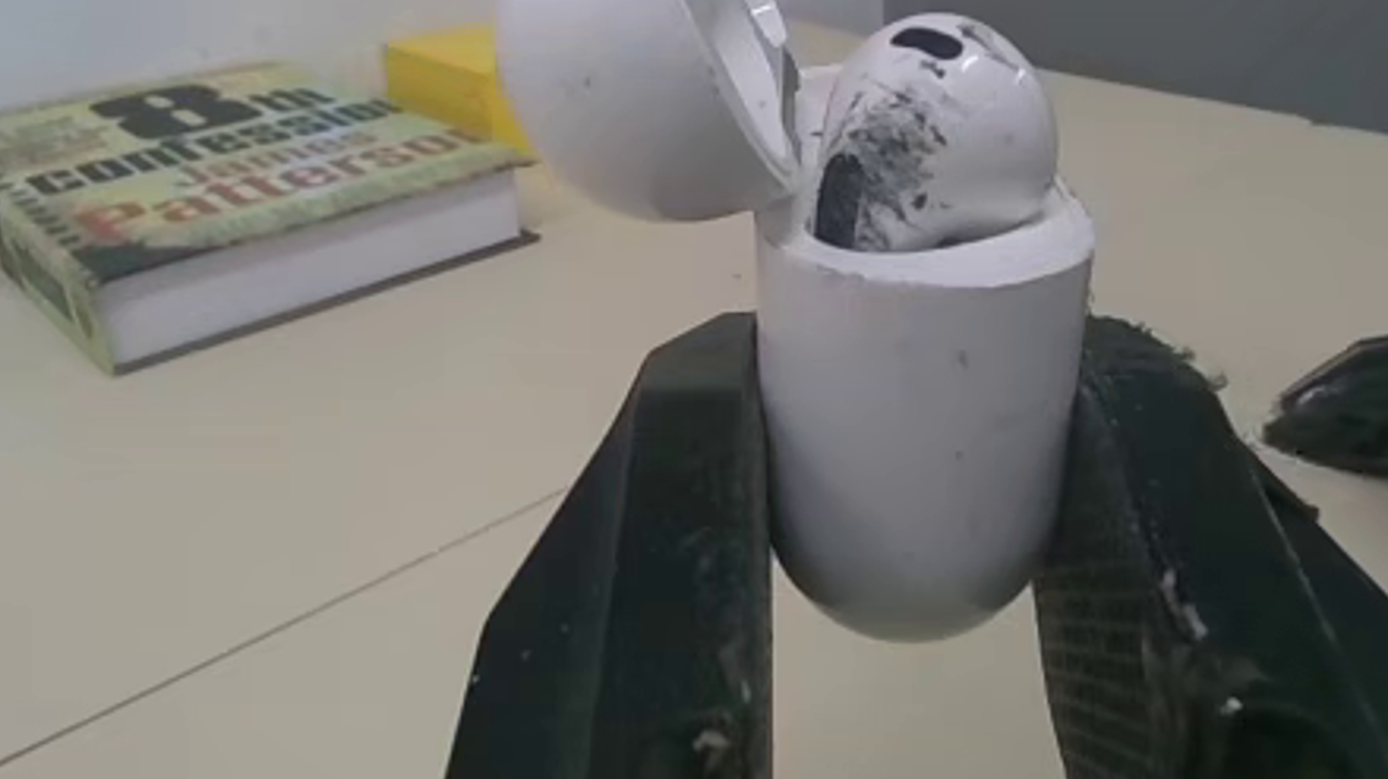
Query: Which arrow key, right or left, moves a cursor on this image from the lid toward the earbud at (941,130)? Answer in JSON.
Result: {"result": "right"}
Query: Viewed from the camera, which direction does the lid move if it trades places with the earbud at (941,130): left or right? Answer in JSON.
Result: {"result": "right"}
